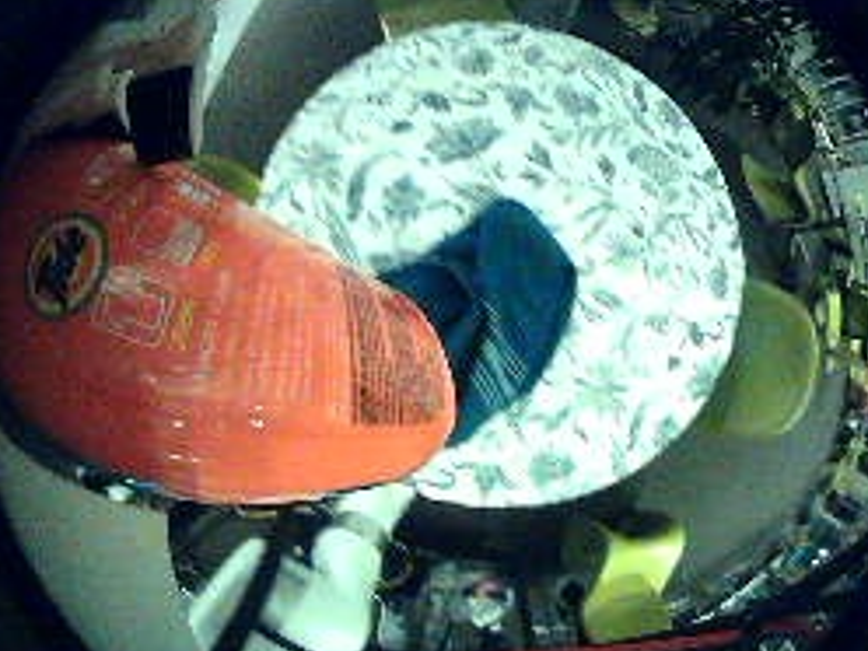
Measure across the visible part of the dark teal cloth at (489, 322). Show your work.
True size ≈ 21.8 cm
Endpoints: (440, 247), (531, 384)
Apparent size = √((531 − 440)² + (384 − 247)²) = 164 px
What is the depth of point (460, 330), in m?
0.278
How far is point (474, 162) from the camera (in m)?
0.352
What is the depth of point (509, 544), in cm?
132.5
